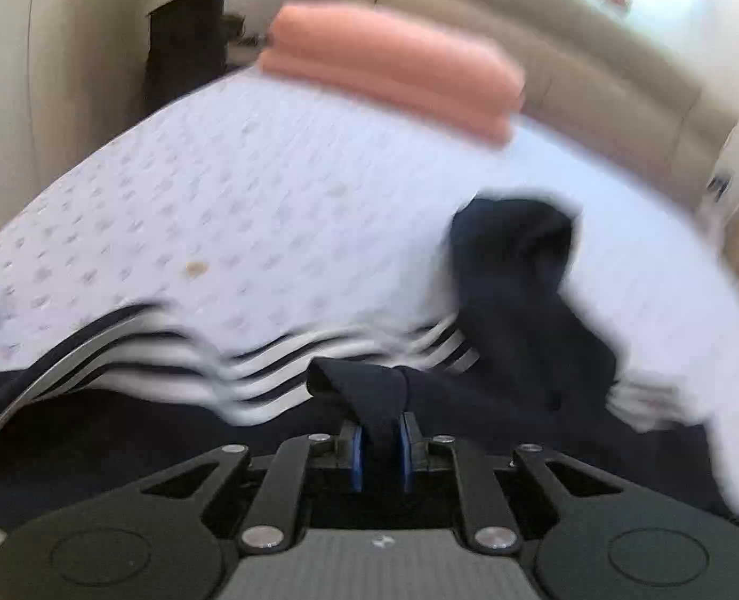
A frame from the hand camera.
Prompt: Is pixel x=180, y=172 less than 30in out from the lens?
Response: yes

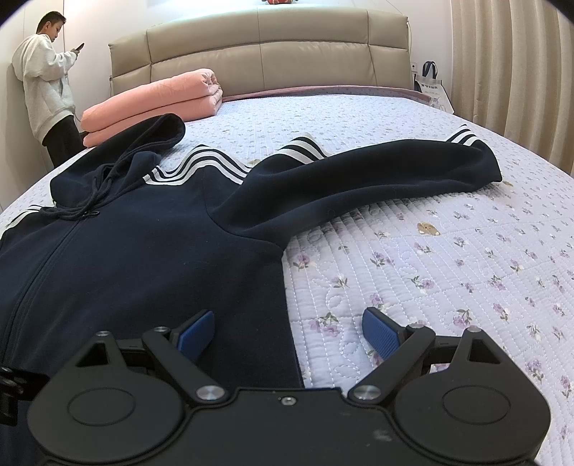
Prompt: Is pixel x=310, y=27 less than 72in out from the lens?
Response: yes

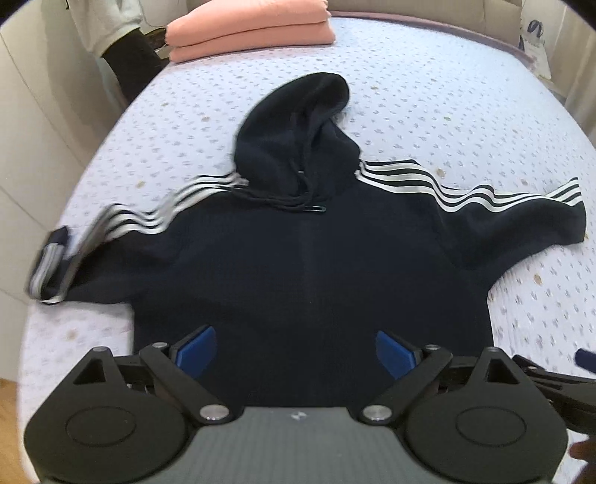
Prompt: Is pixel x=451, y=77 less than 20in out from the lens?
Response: no

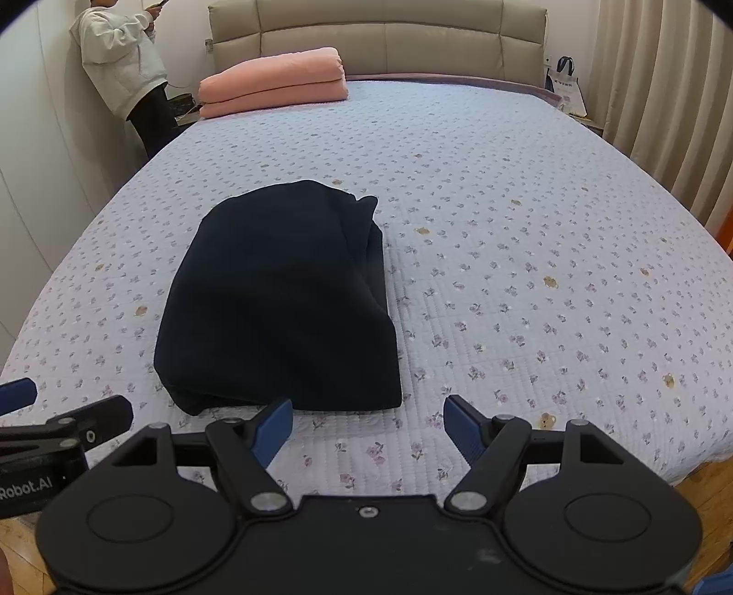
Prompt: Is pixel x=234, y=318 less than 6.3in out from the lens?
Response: no

